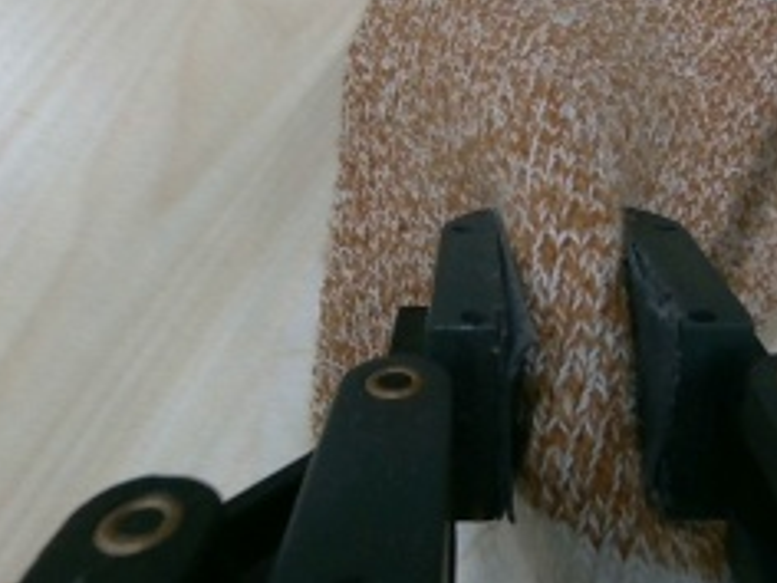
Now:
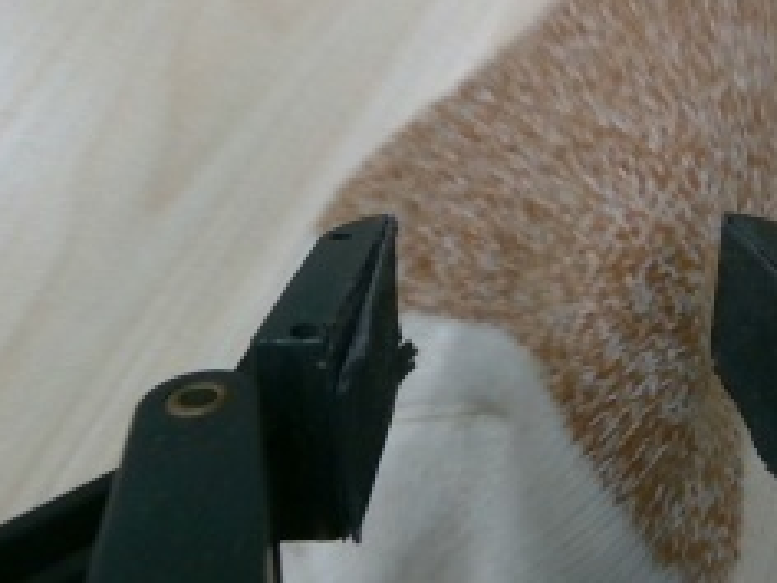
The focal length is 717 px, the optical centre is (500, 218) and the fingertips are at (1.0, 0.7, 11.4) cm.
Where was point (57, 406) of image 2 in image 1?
[63, 396]
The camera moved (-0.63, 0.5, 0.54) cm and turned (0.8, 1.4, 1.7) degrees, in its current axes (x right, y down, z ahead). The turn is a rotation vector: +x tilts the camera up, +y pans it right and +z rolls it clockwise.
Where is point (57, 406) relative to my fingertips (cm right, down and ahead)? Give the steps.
In image 1: (63, 396)
Lens distortion: small, but the parallax is too slight for a reliable depth
Depth ≈ 15.9 cm
Right of the camera = (x - centre x) · depth / focal length = (57 - 500) · 15.9 / 717 = -9.8 cm
Down from the camera = (y - centre y) · depth / focal length = (406 - 218) · 15.9 / 717 = 4.2 cm
From the fingertips = (right, down, depth) - fingertips = (-9.8, 4.2, 15.9) - (1.0, 0.7, 11.4) = (-10.8, 3.5, 4.5) cm
Between the fingers? no
